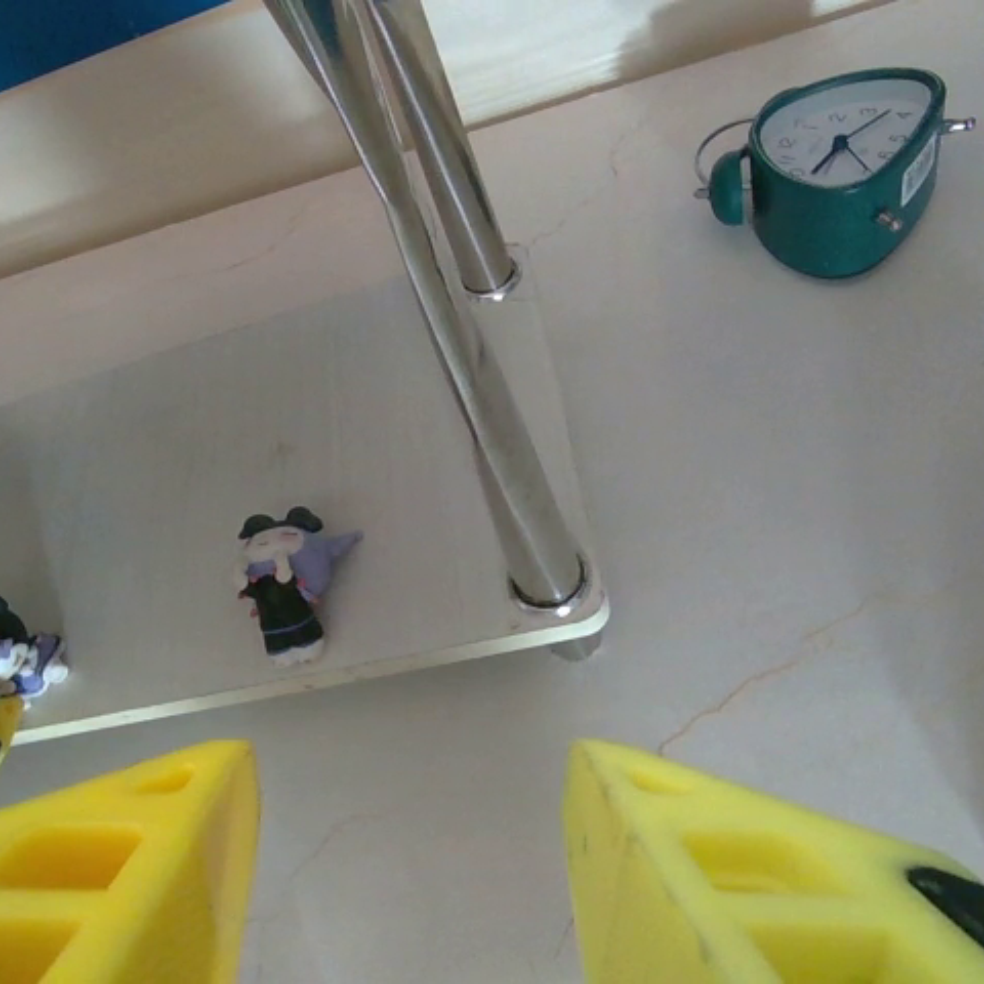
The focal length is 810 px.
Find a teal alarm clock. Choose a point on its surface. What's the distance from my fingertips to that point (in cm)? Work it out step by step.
Where the fingertips would meet: pixel (411, 779), depth ≈ 9.4 cm
Teal alarm clock: pixel (839, 154), depth ≈ 36.6 cm
Forward = object depth - fingertip depth = 36.6 - 9.4 = 27.2 cm
Right of the fingertips ≈ 20.0 cm
Down from the fingertips ≈ -18.8 cm
Straight-line distance = sqrt(forward^2 + right^2 + down^2) = sqrt(27.2^2 + 20.0^2 + (-18.8)^2) = 38.6 cm
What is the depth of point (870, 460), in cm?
34.6
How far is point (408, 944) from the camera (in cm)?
31.5
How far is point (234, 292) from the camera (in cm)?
54.4
